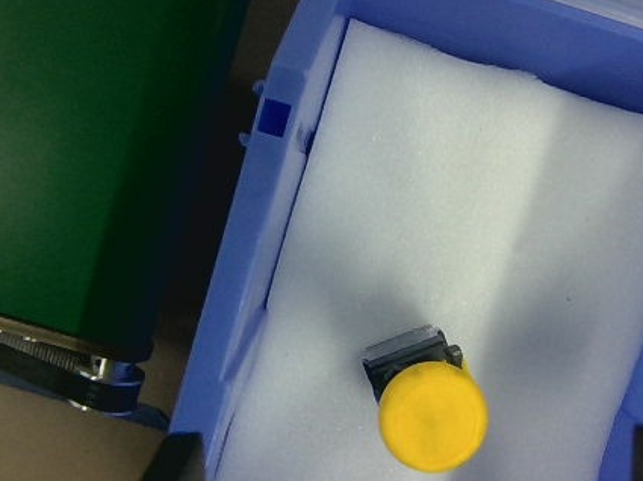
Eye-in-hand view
gripper aperture needed for the yellow button at (434,418)? (in cm) Reply in plain English.
=> Probably around 4.1 cm.
